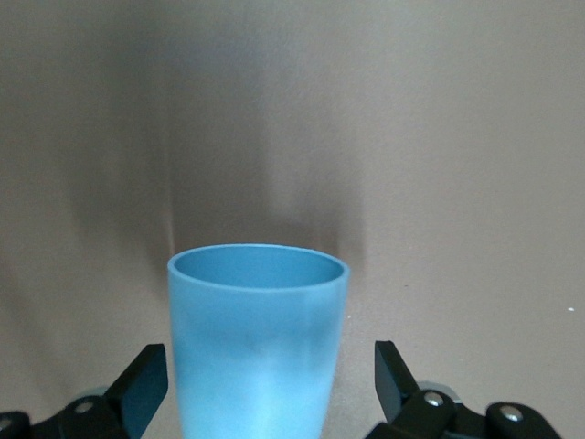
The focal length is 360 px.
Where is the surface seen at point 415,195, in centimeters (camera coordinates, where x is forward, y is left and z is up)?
(19.8, -6.8, 1.4)

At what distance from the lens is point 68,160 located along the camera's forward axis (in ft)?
0.592

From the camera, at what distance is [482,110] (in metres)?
0.199

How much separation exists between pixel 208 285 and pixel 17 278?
12.8 cm

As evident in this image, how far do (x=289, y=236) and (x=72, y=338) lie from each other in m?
0.128

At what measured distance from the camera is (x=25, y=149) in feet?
0.586

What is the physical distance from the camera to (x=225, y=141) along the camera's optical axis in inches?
7.38

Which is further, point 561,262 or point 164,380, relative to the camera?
point 561,262

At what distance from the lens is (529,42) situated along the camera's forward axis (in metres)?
0.197

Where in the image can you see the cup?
(257, 347)

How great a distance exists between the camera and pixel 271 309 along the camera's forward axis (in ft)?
0.405

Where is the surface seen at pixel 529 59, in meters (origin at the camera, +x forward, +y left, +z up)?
(0.198, -0.133, 0.091)

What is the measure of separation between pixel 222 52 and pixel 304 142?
6.4cm

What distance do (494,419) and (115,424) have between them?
10.1 centimetres

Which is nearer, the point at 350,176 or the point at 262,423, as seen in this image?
the point at 262,423

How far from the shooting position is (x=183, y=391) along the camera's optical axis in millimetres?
139

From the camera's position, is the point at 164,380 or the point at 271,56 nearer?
the point at 164,380

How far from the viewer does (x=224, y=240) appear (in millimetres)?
190
